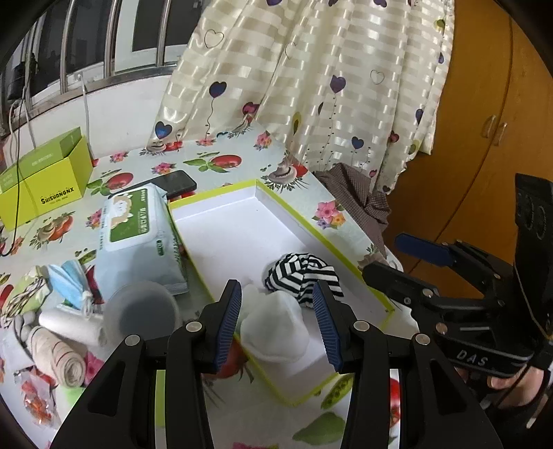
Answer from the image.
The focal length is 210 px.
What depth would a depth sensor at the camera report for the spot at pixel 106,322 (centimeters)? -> 11.8
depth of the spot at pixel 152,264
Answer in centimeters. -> 17.6
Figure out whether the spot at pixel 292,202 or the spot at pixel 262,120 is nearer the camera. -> spot at pixel 292,202
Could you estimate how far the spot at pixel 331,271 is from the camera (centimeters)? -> 21.4
